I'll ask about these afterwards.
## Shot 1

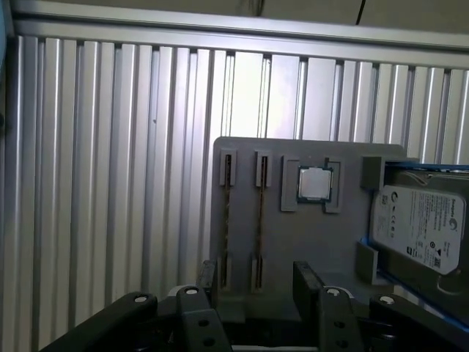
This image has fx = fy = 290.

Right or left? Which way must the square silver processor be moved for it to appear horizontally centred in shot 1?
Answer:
Left
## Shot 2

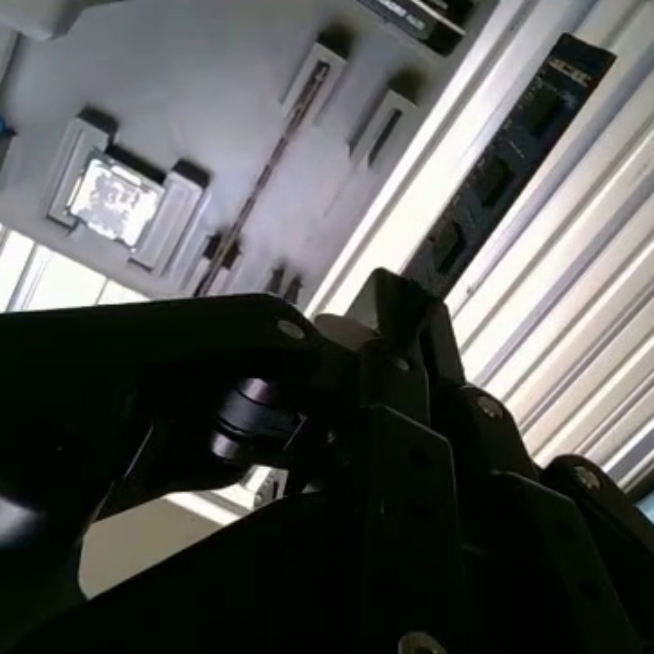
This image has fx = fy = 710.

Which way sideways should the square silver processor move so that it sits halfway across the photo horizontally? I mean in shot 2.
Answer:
Right
